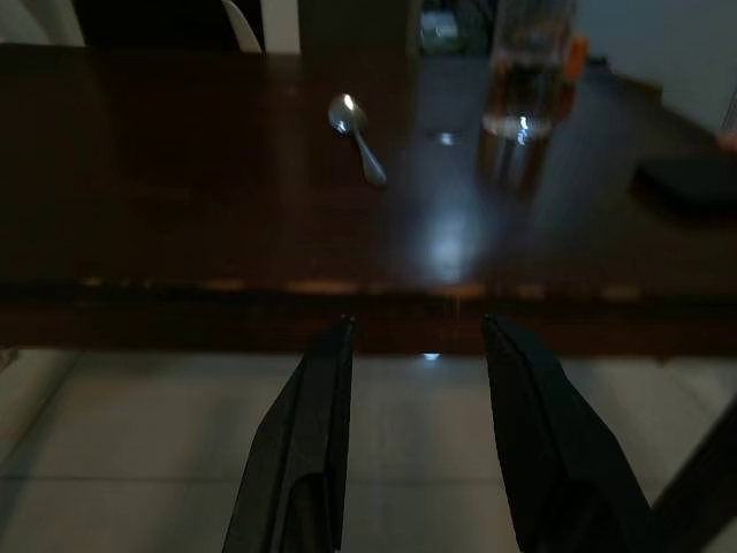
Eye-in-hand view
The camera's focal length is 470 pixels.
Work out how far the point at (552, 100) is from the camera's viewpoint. 43.1 cm
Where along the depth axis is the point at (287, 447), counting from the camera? 7.1 cm
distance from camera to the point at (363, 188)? 34.5 cm
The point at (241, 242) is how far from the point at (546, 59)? 30.6 cm
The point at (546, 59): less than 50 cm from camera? yes
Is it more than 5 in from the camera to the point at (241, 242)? yes
